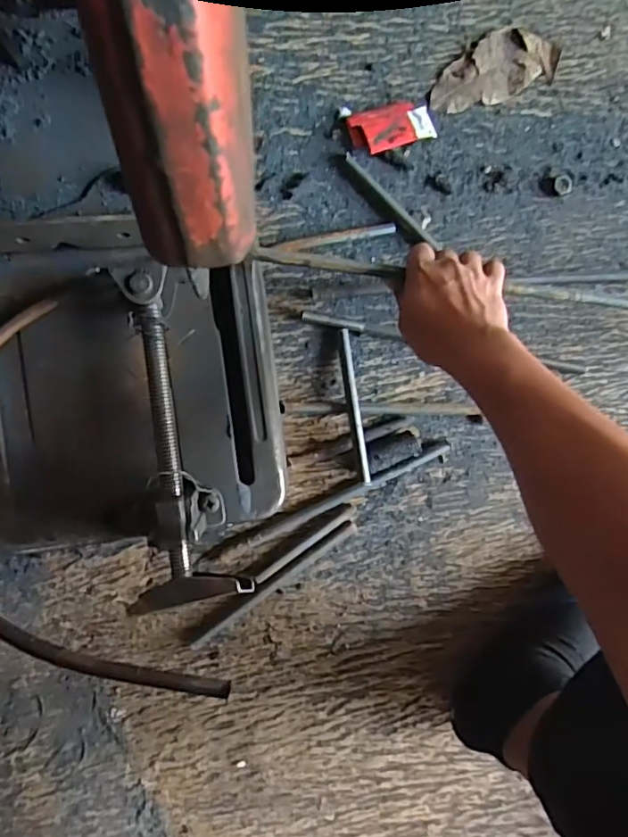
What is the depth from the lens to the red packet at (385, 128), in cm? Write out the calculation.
Edges: (349, 138), (429, 115)
Physical size parallel to the image plane ≈ 8.4 cm
Apparent size = √((429 - 349)² + (138 - 115)²) = 83 px
Focal length ≈ 560 px
Distance = focal length × physical size / apparent size = 560 × 8.4 / 83 = 56.7 cm
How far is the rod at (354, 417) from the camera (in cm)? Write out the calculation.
Edges: (341, 330), (365, 485)
Physical size parallel to the image plane ≈ 15.3 cm
Apparent size = √((365 - 341)² + (485 - 330)²) = 157 px
Distance = focal length × physical size / apparent size = 560 × 15.3 / 157 = 54.6 cm
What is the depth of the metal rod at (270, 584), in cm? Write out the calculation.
Edges: (189, 645), (352, 515)
Physical size parallel to the image plane ≈ 20.5 cm
Apparent size = √((352 - 189)² + (645 - 515)²) = 208 px
Distance = focal length × physical size / apparent size = 560 × 20.5 / 208 = 55.2 cm
